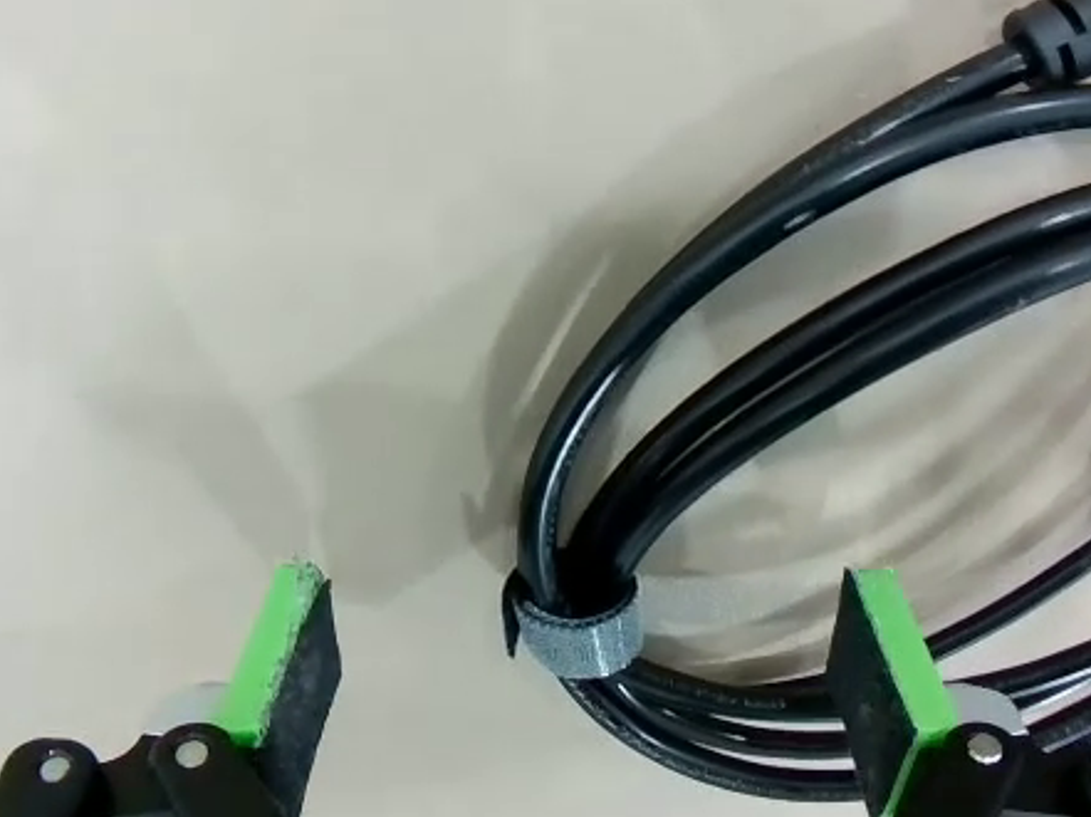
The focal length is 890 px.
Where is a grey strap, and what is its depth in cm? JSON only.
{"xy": [592, 647], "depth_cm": 13.4}
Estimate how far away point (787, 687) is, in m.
0.157
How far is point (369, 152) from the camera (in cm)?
11.2
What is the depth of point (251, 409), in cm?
12.9
